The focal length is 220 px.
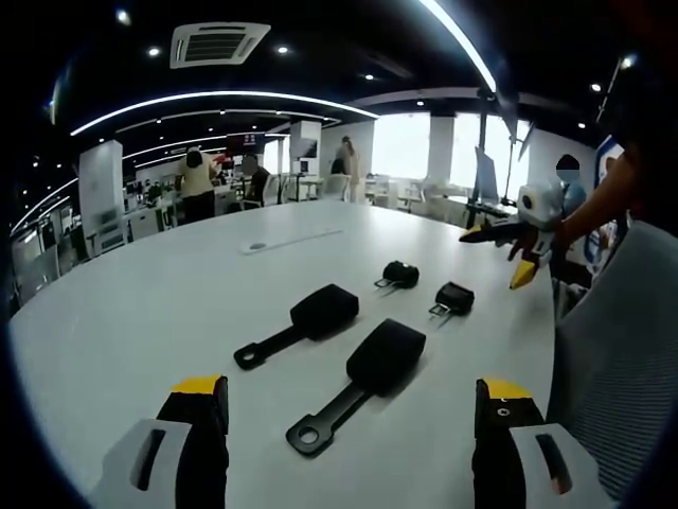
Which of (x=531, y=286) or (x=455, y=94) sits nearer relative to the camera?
(x=531, y=286)

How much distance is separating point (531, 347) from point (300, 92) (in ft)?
16.223

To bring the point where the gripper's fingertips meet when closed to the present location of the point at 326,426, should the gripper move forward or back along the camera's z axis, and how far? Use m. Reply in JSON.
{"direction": "forward", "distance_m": 0.027}

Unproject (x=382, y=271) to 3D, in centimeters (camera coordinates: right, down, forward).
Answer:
(6.0, -0.1, 40.0)

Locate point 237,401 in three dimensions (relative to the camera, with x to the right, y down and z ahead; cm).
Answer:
(-9.8, 11.4, 15.8)

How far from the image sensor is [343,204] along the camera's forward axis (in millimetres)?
1063

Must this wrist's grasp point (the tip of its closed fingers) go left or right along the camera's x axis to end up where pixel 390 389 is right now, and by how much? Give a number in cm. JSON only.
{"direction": "right", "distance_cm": 3.4}

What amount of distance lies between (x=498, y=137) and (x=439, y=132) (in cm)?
119.4

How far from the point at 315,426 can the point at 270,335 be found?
5.01 inches

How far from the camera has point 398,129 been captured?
13.280 ft

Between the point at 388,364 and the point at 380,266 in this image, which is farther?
the point at 380,266

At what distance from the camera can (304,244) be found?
52.1cm

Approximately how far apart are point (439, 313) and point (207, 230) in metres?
0.739

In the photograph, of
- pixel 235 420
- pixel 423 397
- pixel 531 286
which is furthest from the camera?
pixel 531 286

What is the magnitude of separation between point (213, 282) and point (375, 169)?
5054 mm

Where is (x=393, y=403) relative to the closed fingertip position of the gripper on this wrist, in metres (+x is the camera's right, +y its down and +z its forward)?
(0.035, 0.055, 0.054)

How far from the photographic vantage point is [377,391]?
0.582 feet

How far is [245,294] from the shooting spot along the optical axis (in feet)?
1.028

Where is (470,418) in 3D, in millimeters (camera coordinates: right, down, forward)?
(107, 128, 146)

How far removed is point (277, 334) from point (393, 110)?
529.4 cm

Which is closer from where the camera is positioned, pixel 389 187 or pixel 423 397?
pixel 423 397

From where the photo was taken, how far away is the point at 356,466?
0.117 m

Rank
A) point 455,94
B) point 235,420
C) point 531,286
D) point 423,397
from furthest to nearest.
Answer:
point 455,94, point 531,286, point 423,397, point 235,420

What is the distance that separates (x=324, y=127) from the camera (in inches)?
207.40

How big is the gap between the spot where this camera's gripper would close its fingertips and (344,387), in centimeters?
8.3

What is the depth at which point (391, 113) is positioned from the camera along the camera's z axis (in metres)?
4.056

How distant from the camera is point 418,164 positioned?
12.972ft
